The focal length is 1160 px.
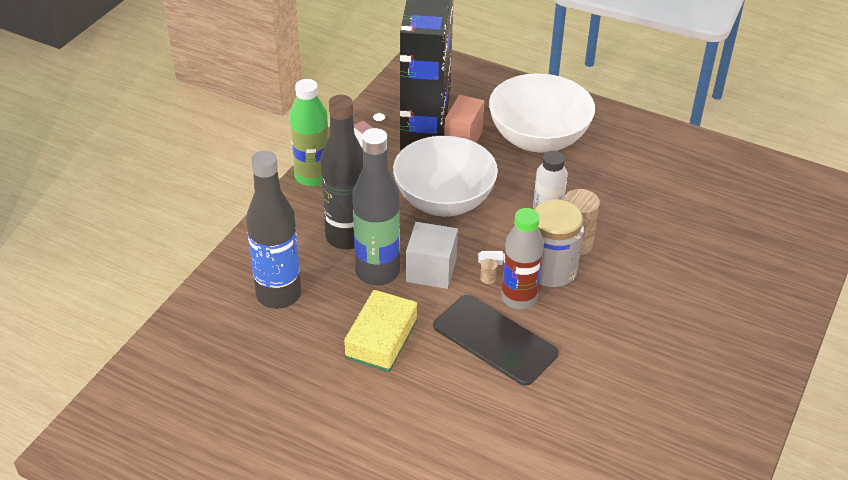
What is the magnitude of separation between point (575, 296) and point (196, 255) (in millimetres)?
1492

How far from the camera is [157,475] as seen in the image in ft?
4.37

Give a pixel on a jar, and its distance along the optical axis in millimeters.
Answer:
(560, 241), 1491 millimeters

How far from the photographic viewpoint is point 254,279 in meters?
1.51

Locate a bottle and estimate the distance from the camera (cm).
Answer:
[550,178], 160.4 cm

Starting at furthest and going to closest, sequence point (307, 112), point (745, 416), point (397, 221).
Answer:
point (307, 112), point (397, 221), point (745, 416)

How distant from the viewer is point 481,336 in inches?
58.16

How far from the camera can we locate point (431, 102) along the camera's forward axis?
1.69 metres

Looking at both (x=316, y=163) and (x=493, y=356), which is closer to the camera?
(x=493, y=356)

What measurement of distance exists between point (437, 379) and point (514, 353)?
0.10 metres

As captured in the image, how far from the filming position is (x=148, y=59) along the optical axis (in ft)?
11.18

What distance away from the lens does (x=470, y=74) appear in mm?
1894

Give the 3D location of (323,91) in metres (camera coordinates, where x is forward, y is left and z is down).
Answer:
(3.306, 0.286, -0.422)

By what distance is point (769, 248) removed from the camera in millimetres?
1611

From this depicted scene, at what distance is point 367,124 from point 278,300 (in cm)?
39.9

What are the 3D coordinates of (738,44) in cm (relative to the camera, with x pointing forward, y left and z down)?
(349.9, -94.7, -58.9)

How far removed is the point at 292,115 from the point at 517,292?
406mm

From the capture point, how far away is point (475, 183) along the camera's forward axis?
168.1cm

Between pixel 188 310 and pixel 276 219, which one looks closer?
pixel 276 219
